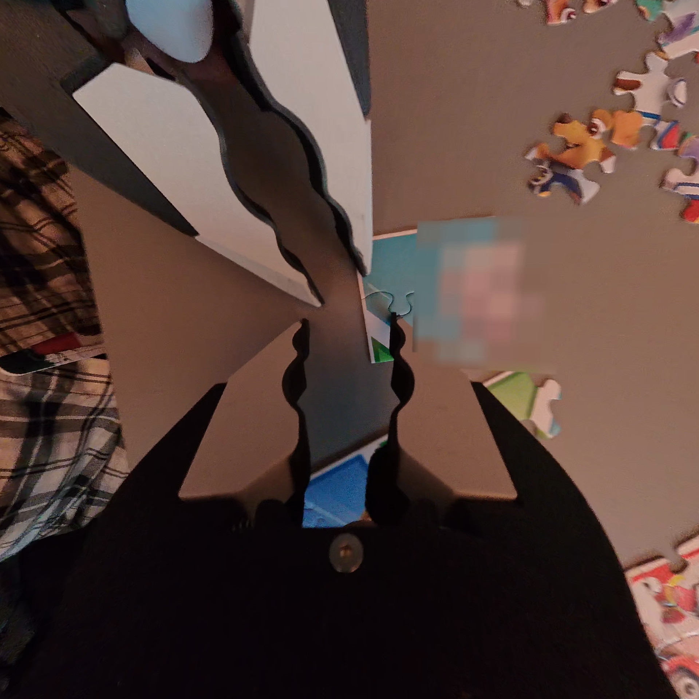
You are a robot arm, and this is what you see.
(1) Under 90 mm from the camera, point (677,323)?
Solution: no
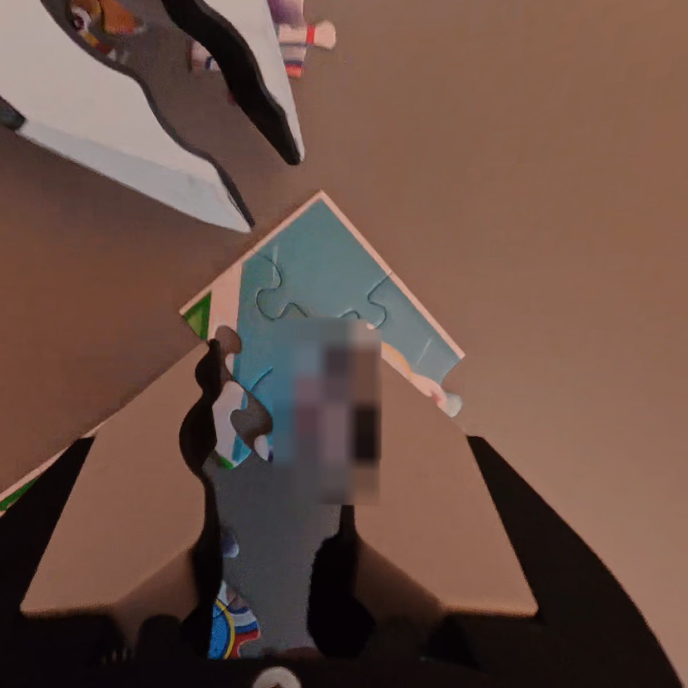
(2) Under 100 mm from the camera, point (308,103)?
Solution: no
